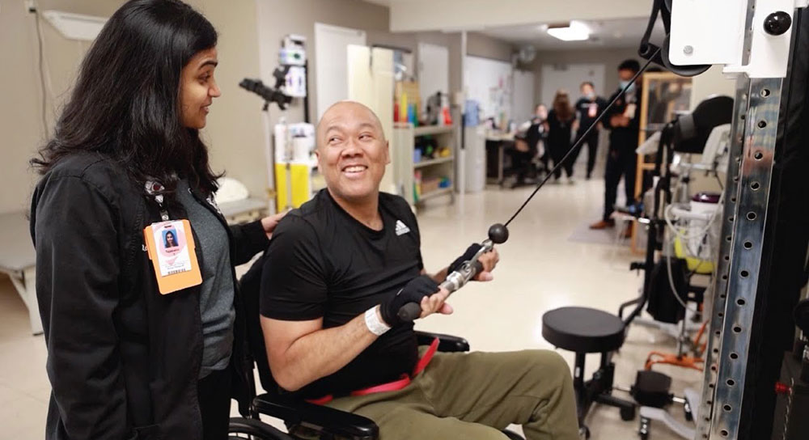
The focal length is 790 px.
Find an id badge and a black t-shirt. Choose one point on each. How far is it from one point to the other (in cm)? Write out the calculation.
Id badge: pixel (173, 255), depth ≈ 147.8 cm
Black t-shirt: pixel (344, 281), depth ≈ 189.2 cm
Gap across the image ≈ 29.9 cm
Depth gap = 189.2 − 147.8 = 41.4 cm
Total distance = √(gap across the image² + depth gap²) = √(29.9² + 41.4²) = 51.1 cm
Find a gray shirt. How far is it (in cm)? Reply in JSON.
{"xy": [213, 282], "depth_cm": 159.4}
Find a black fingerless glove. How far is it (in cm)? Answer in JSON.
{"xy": [407, 297], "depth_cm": 168.1}
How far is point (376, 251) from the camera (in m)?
1.993
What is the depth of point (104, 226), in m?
1.401
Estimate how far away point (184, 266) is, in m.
1.491
